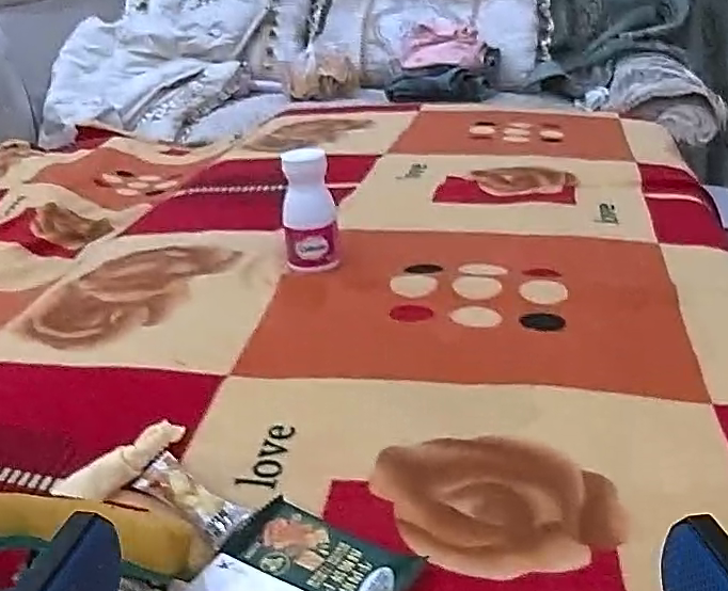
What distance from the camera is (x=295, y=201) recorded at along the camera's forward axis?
22.77 inches

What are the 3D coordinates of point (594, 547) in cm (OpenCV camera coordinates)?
(11.7, 12.7, 30.3)

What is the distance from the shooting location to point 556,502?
333 millimetres

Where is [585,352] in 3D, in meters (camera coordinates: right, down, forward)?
(0.158, 0.040, 0.453)

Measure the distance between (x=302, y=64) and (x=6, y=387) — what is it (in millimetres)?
1304

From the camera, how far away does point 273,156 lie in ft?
3.05

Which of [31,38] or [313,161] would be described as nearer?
[313,161]

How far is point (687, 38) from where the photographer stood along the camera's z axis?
5.543 ft

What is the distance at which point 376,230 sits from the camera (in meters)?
0.67

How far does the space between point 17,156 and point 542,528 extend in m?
1.15

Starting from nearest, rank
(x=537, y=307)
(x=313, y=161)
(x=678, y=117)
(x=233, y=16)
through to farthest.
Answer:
1. (x=537, y=307)
2. (x=313, y=161)
3. (x=678, y=117)
4. (x=233, y=16)

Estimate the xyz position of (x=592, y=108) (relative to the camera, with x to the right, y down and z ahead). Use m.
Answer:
(0.542, -0.453, 1.466)

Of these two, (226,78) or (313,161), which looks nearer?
(313,161)

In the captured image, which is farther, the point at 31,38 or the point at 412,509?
the point at 31,38

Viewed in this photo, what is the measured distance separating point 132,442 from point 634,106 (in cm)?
119.2

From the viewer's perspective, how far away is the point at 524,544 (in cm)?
31.1

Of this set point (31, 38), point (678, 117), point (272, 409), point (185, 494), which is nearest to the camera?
point (185, 494)

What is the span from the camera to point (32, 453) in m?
0.40

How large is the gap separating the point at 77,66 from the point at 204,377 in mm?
1572

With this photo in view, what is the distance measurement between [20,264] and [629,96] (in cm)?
117.7

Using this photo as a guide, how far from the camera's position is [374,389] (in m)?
0.43

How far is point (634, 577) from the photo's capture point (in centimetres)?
28.1

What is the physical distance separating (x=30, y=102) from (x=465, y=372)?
1591 mm
